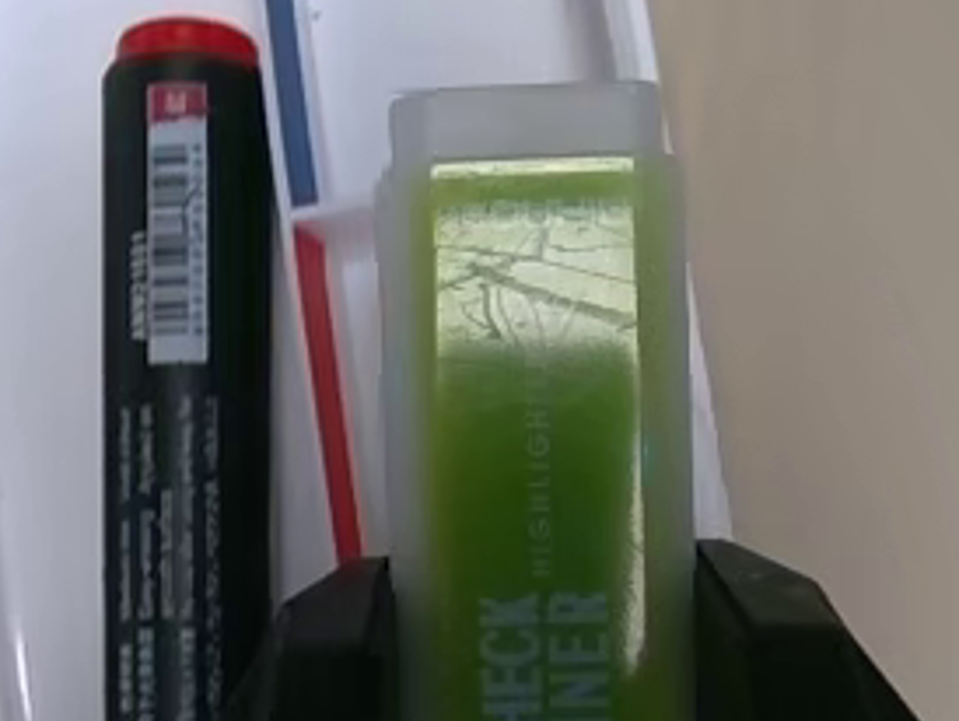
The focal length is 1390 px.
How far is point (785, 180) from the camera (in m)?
0.150
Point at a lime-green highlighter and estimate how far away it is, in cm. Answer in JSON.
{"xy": [544, 505], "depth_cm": 10.9}
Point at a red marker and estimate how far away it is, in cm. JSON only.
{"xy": [176, 442], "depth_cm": 14.4}
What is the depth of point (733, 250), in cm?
15.1
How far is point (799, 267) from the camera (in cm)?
14.9
